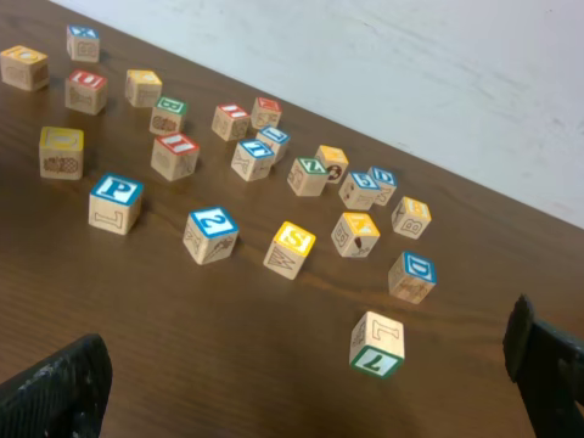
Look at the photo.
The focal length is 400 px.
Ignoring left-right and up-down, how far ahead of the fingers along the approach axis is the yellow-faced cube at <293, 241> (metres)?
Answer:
Roughly 0.210 metres
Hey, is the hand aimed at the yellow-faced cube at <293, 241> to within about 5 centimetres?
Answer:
Nope
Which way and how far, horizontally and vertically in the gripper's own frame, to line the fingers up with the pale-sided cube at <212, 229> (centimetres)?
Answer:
6.7 centimetres left / 6.1 centimetres down
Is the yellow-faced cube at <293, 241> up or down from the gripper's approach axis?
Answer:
Down
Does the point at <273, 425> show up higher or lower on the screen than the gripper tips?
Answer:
Lower
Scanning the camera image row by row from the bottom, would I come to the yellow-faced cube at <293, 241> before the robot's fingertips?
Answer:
Nope
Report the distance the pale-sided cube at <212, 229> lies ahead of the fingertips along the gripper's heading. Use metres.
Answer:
Roughly 0.194 metres
